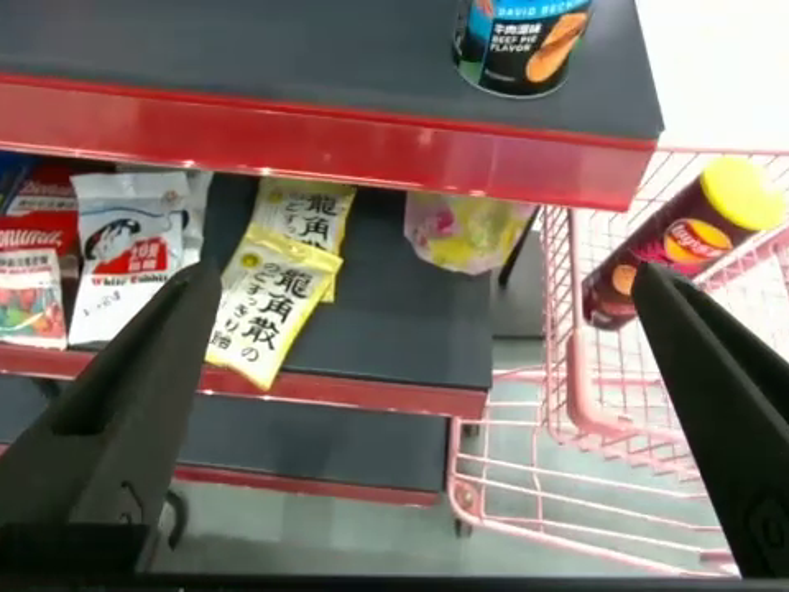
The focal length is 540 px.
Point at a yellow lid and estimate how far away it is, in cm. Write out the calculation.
Pixel: (743, 198)
Endpoints: (711, 162), (775, 226)
Apparent size = √((775 - 711)² + (226 - 162)²) = 91 px
Physical size ≈ 6.7 cm
Distance from the camera = focal length · physical size / apparent size = 540 · 6.7 / 91 = 39.8 cm
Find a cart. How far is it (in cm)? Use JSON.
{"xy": [572, 476], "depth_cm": 107.4}
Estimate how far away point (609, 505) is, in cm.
107.6
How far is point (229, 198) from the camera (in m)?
0.754
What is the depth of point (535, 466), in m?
1.082
